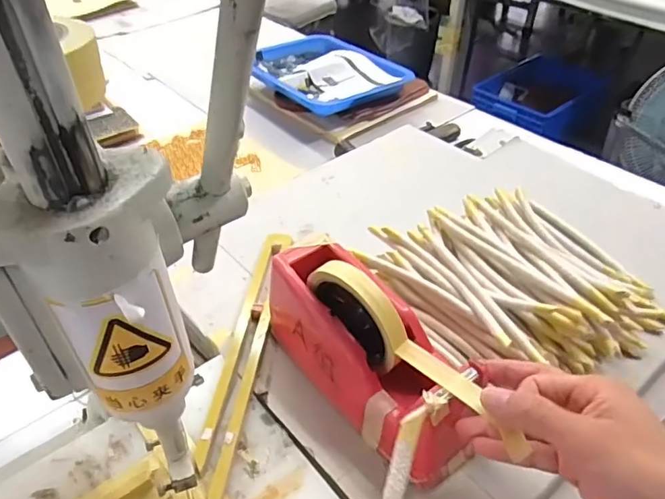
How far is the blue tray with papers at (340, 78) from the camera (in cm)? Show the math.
Opposite edges: (251, 69), (415, 77)
True size ≈ 29.8 cm
Size in pixels = √((415 - 251)² + (77 - 69)²) = 164 px
Focal length ≈ 530 px
Distance from the camera = focal length × true size / size in pixels = 530 × 29.8 / 164 = 96.3 cm
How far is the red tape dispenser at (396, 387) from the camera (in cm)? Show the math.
Opposite edges: (276, 254), (465, 460)
True size ≈ 21.9 cm
Size in pixels = √((465 - 276)² + (460 - 254)²) = 280 px
Distance from the camera = focal length × true size / size in pixels = 530 × 21.9 / 280 = 41.5 cm
